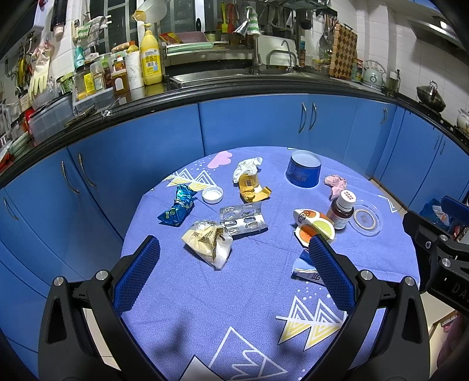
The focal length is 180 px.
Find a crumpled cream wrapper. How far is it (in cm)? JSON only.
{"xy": [209, 243], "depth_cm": 24.4}
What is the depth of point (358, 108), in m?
0.660
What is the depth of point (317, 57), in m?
0.918
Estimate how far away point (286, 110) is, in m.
0.521
